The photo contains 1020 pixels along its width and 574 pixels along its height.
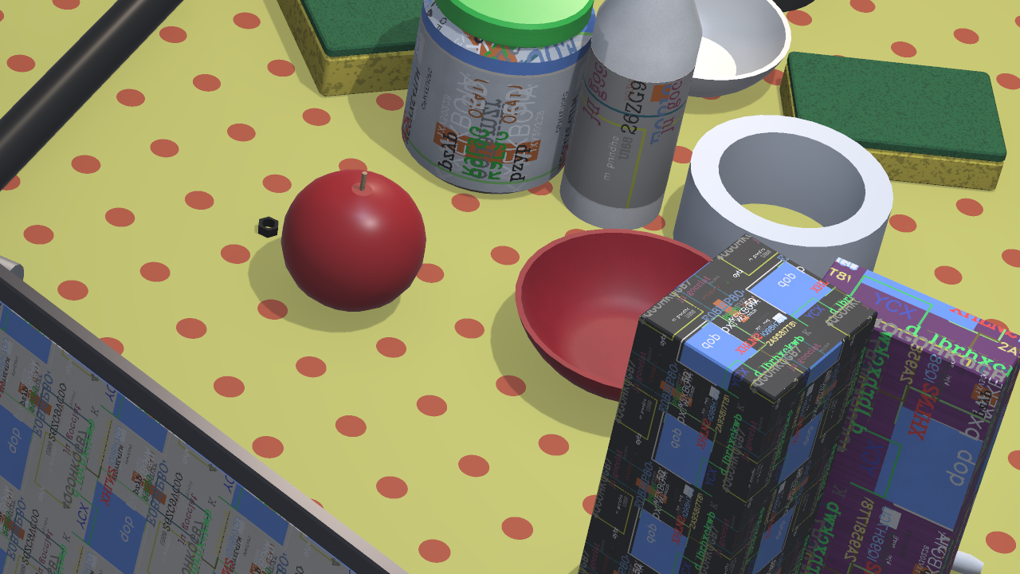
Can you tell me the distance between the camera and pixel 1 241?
164.7 cm

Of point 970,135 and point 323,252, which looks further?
point 970,135

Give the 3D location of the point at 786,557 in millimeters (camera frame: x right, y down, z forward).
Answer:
(122, 120, 1485)

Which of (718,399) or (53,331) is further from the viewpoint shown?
(718,399)

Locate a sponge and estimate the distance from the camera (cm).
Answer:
[903, 115], 179.5 cm

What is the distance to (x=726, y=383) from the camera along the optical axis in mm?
1373

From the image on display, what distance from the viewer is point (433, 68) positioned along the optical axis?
5.563ft

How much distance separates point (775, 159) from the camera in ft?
5.719

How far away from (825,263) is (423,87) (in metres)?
0.223

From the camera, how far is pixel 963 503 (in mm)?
1472

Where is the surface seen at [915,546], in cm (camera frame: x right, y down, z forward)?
(18.0, 11.5, 149.6)

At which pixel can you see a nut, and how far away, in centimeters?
(268, 223), 168.5 centimeters

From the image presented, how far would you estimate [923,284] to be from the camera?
173.3 cm

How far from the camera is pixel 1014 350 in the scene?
144.2cm

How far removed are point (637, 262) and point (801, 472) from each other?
26.4 centimetres

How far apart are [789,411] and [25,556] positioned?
0.316 metres

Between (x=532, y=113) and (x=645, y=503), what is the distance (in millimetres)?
319

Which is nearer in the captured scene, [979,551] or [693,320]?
[693,320]

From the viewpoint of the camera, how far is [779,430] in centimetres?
138.5
